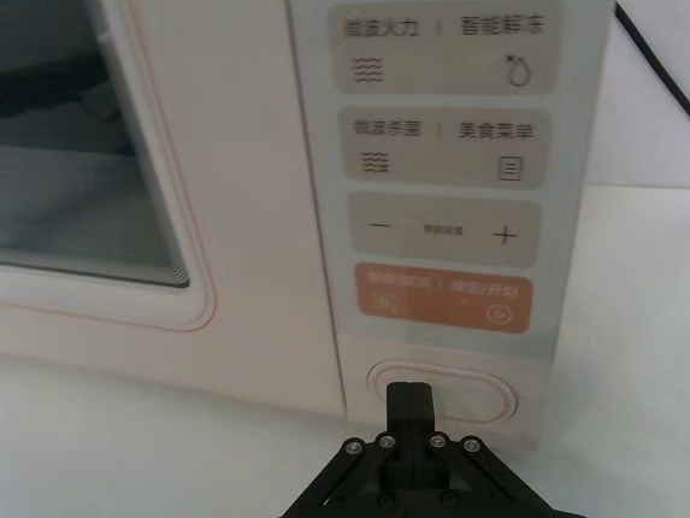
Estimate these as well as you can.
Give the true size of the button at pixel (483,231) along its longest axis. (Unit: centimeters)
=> 5.9 centimeters
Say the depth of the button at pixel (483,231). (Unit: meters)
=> 0.145 meters
